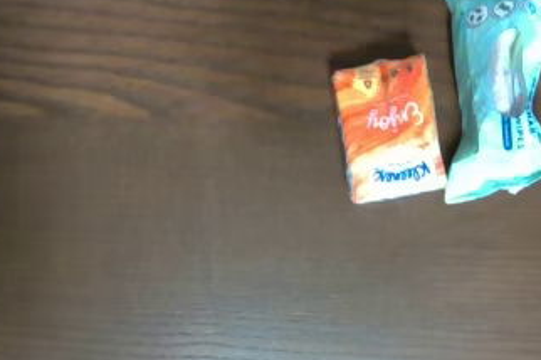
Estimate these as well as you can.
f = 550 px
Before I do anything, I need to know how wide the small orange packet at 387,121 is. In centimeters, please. Roughly 4.9cm
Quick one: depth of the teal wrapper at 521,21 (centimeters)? Roughly 28.4cm
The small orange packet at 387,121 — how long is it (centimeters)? Roughly 7.5cm
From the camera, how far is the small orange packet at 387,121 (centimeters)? Roughly 29.1cm
